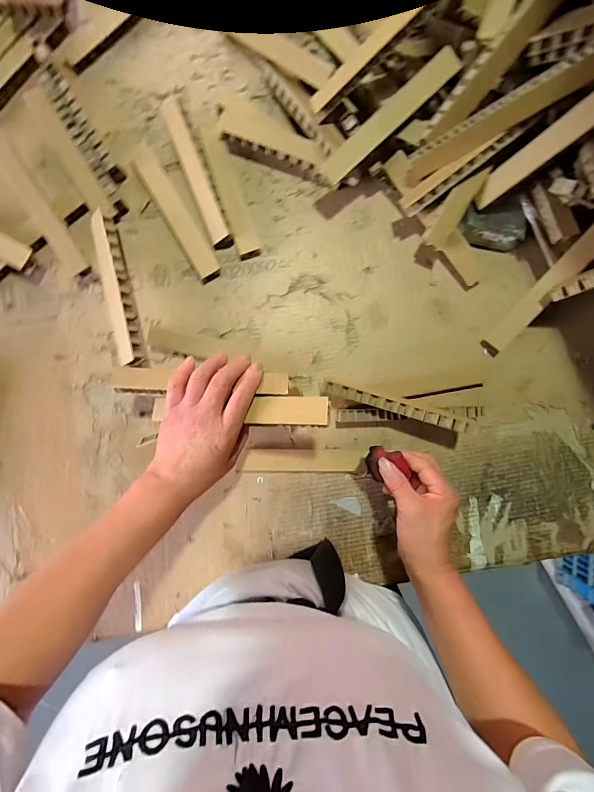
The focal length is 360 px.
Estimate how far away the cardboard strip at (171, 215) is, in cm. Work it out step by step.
Endpoints: (136, 149), (214, 277)
True size: about 20.7 cm
Size in pixels = sqrt((214 - 136)^2 + (277 - 149)^2) = 150 px
Depth = focal length * true size / size in pixels = 360 * 20.7 / 150 = 49.7 cm
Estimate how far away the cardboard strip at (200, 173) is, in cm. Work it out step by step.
Endpoints: (166, 98), (224, 247)
True size: about 21.6 cm
Size in pixels = sqrt((224 - 166)^2 + (247 - 98)^2) = 160 px
Depth = focal length * true size / size in pixels = 360 * 21.6 / 160 = 48.6 cm
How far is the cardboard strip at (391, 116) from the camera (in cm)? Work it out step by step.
Endpoints: (325, 177), (456, 55)
True size: about 22.1 cm
Size in pixels = sqrt((456 - 325)^2 + (177 - 55)^2) = 179 px
Depth = focal length * true size / size in pixels = 360 * 22.1 / 179 = 44.4 cm
